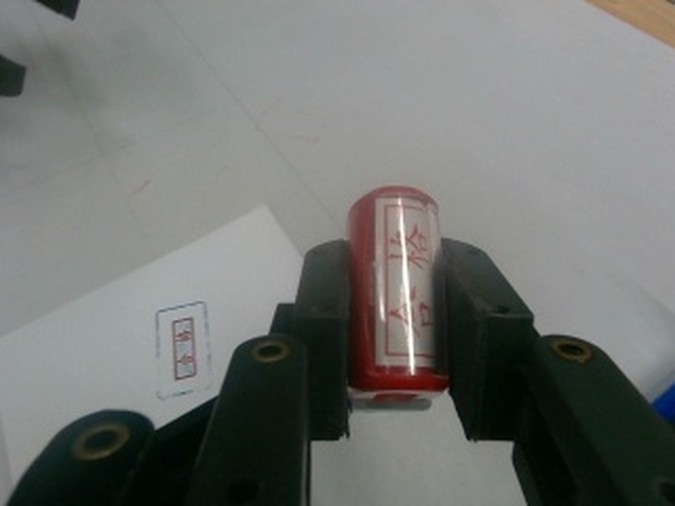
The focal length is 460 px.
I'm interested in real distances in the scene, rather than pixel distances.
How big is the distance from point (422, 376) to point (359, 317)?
1.6 cm

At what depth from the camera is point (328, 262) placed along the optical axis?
0.313 feet

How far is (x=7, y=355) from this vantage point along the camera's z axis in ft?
0.706

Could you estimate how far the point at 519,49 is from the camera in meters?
0.339

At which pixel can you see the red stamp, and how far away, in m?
[401,287], 0.090 m

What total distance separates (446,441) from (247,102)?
9.58 inches

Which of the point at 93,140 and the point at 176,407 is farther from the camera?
the point at 93,140

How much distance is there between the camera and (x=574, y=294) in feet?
0.731

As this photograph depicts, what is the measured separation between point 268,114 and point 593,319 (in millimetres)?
227

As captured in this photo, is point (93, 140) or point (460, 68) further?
point (460, 68)

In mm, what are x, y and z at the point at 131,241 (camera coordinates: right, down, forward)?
(-111, -6, 251)

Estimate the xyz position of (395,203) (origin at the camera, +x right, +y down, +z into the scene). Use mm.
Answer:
(13, -11, 100)

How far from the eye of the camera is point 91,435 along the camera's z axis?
0.059 m

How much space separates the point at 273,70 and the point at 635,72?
0.260 meters

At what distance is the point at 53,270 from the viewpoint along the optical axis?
24.1cm

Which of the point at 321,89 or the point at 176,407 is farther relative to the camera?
the point at 321,89

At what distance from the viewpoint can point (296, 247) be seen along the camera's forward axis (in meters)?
0.243

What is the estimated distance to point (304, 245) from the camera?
245 millimetres
